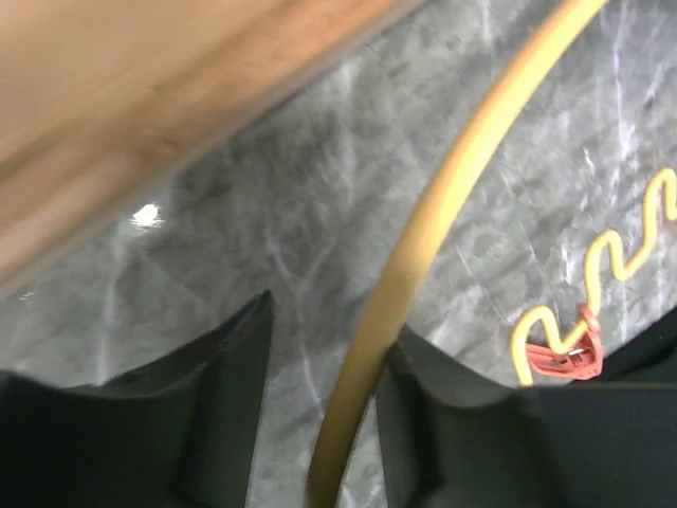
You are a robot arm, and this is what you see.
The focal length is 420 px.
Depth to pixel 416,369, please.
The estimated depth of pixel 416,369 from the camera is 8.3 cm.

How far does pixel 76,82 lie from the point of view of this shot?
From the viewpoint of this photo, pixel 76,82 is 13.6 cm away.

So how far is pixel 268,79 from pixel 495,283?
The Euclidean distance from pixel 268,79 to pixel 495,283 measures 14.8 cm.

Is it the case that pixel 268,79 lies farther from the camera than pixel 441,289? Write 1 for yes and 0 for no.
0

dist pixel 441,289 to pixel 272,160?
Pixel 272,160 lies at a distance from pixel 441,289 of about 9.7 cm.

